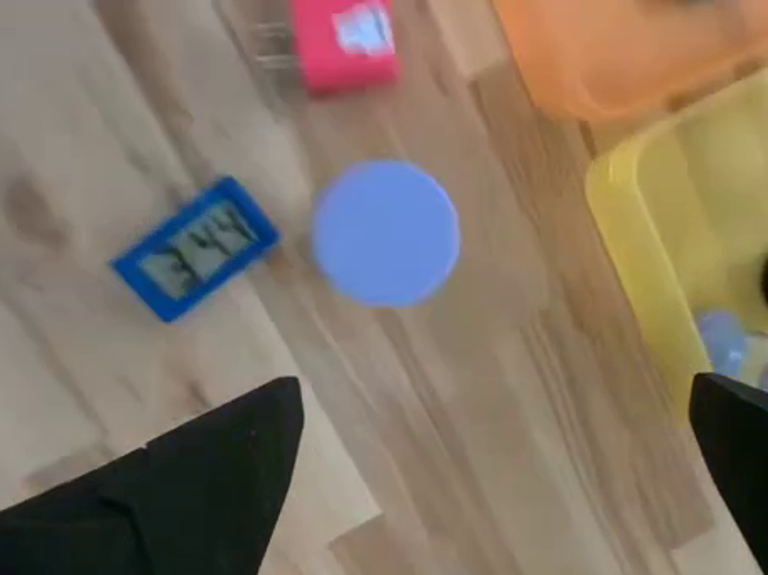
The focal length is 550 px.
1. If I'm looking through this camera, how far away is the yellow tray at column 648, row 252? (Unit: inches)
9.0 inches
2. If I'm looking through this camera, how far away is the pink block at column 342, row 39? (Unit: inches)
8.4 inches
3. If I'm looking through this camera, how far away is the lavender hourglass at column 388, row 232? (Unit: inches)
6.3 inches
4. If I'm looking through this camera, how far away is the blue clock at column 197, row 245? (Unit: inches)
9.2 inches
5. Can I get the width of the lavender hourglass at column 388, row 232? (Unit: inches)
1.7 inches
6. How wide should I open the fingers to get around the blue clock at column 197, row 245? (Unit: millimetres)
35 millimetres
